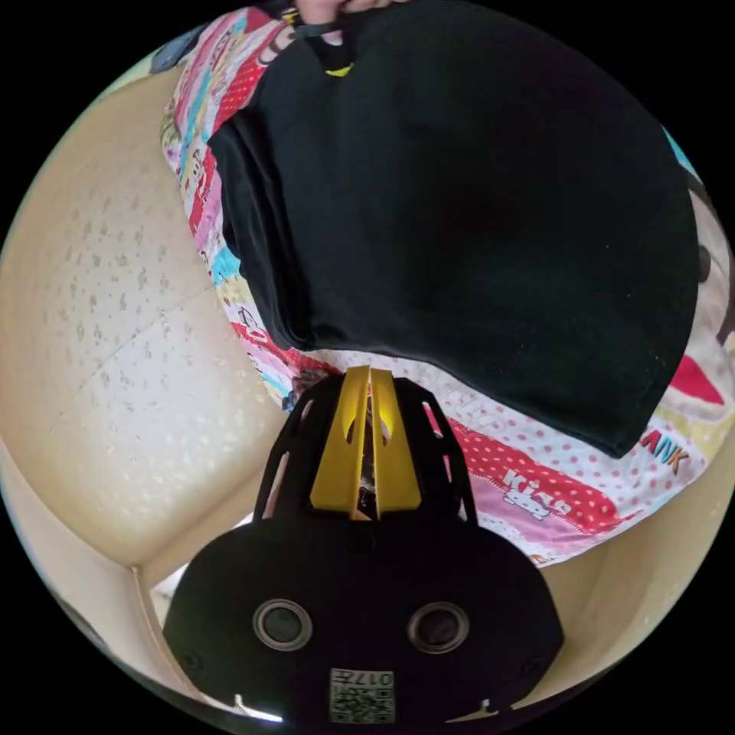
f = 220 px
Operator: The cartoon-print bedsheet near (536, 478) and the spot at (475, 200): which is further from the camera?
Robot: cartoon-print bedsheet near (536, 478)
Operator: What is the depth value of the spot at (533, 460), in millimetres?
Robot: 199
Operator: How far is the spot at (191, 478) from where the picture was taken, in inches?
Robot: 45.7
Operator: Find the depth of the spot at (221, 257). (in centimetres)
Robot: 64.1
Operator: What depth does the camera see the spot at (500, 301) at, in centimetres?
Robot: 14.3
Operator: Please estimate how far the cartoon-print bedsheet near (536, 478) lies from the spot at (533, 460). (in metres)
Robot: 0.039
